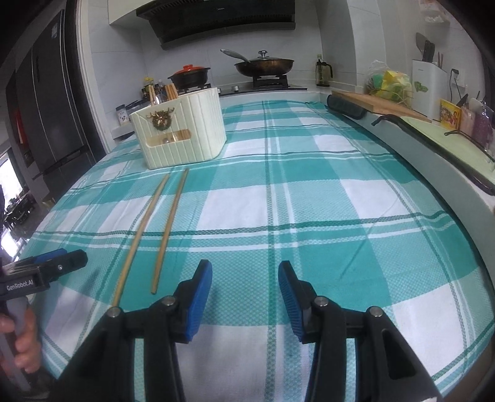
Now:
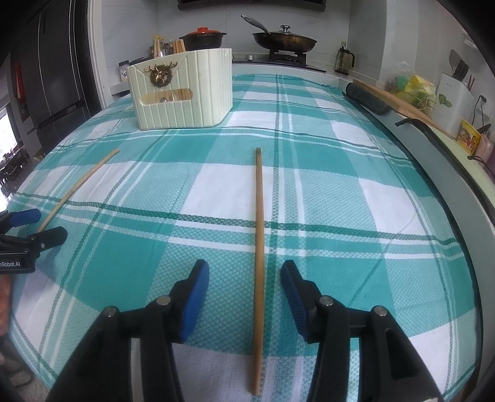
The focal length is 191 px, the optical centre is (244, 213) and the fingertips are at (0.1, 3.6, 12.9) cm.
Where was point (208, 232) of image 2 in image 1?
[219, 240]
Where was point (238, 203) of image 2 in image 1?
[240, 216]
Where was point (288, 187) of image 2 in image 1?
[279, 198]
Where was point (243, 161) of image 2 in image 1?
[241, 184]
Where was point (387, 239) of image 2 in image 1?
[370, 223]
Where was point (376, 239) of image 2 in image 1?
[359, 225]
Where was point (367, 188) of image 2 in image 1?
[348, 186]
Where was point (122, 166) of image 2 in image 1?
[140, 200]
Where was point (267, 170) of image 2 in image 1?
[261, 188]
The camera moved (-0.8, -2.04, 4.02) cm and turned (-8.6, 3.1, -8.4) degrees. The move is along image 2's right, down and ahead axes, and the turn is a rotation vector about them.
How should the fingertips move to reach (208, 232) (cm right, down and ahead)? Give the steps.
Match in image 1: (219, 240)
Lens distortion: small
With the camera's turn undone = (219, 240) rotated by (8.6, -3.1, 8.4) degrees = (207, 207)
Parallax in y = 207 - 232 = -25 px
Pixels from centre = 207 - 213 = -6 px
Depth = (focal length * move down - pixels from centre * move ahead) / parallax = (191 * (-2.04) - (-6) * 4.02) / (-25) = (-389.64 - (-24.12)) / (-25) = -365.52 / (-25) = 14.6 cm
Right of the camera = (x - centre x) * depth / focal length = (208 - 244) * 14.6 / 191 = -2.8 cm
Down from the camera = (y - centre y) * depth / focal length = (232 - 213) * 14.6 / 191 = 1.5 cm
Offset = (right, down, depth) - fingertips = (-2.8, 1.5, 14.6) - (0.1, 3.6, 12.9) = (-2.9, -2.1, 1.7) cm
If I closed now, would that point be between the fingertips? no
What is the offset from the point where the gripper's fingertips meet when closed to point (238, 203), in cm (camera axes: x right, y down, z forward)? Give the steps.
Match in image 1: (240, 216)
Lens distortion: small
With the camera's turn undone = (240, 216) rotated by (8.6, -3.1, 8.4) degrees = (231, 186)
Parallax in y = 186 - 203 = -17 px
Pixels from centre = 186 - 213 = -27 px
Depth = (focal length * move down - pixels from centre * move ahead) / parallax = (191 * (-2.04) - (-27) * 4.02) / (-17) = (-389.64 - (-108.54)) / (-17) = -281.1 / (-17) = 16.5 cm
Right of the camera = (x - centre x) * depth / focal length = (238 - 244) * 16.5 / 191 = -0.5 cm
Down from the camera = (y - centre y) * depth / focal length = (203 - 213) * 16.5 / 191 = -0.9 cm
Offset = (right, down, depth) - fingertips = (-0.5, -0.9, 16.5) - (0.1, 3.6, 12.9) = (-0.6, -4.5, 3.6) cm
If I closed now, would that point be between the fingertips? no
